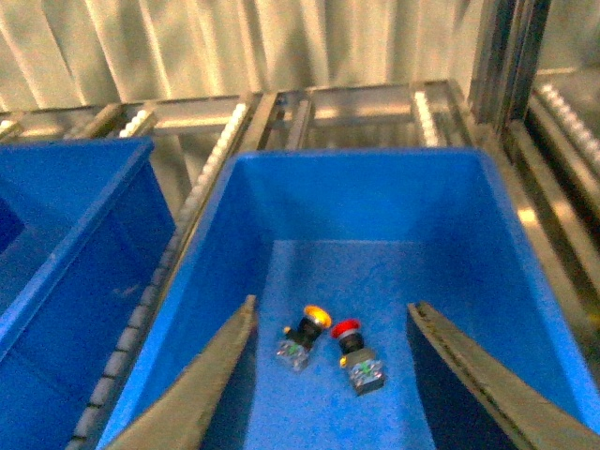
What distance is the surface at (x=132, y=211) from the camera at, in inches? 21.2 in.
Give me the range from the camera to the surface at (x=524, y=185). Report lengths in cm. 75.1 cm.
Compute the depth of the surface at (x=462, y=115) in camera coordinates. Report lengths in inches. 35.2 in.
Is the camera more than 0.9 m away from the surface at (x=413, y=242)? No.
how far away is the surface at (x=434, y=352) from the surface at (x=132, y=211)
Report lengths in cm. 53.4 cm.
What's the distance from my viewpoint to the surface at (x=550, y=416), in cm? 6.1 cm.
